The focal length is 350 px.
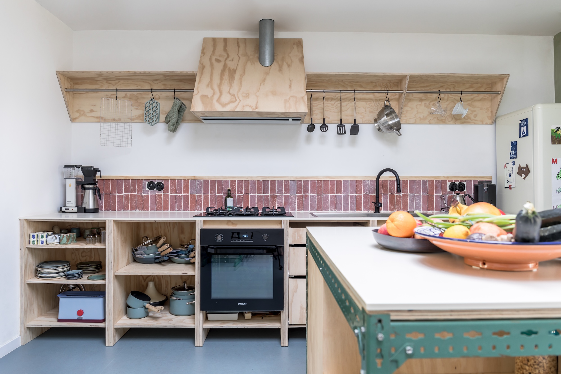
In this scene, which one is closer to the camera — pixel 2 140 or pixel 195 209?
pixel 2 140

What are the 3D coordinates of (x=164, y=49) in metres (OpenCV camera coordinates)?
(-1.04, -1.24, 3.10)

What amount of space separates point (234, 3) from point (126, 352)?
261 centimetres

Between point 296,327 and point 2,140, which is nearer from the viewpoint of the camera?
point 2,140

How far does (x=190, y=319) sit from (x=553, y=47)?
3.89 meters

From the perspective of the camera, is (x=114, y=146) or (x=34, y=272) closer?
(x=34, y=272)

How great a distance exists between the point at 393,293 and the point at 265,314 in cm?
217

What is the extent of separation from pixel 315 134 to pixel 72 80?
2.19 m

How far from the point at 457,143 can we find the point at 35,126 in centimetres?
347

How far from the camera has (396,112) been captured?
2975mm

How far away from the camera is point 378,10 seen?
269 centimetres

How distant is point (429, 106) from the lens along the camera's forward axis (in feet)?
10.2

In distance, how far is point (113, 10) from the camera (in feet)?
8.90

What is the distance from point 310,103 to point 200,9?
1.16 meters

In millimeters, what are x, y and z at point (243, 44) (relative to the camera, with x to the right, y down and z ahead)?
(-298, -1160, 2816)

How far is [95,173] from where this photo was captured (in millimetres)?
2926

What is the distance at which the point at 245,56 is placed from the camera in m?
2.77

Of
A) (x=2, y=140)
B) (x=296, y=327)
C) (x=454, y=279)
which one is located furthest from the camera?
(x=296, y=327)

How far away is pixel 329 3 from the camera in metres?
2.60

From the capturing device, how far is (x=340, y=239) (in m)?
1.26

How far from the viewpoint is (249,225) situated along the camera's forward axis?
2.45 metres

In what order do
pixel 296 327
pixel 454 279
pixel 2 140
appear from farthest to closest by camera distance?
1. pixel 296 327
2. pixel 2 140
3. pixel 454 279

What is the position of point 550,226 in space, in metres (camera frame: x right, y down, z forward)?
(0.61, 0.09, 0.78)
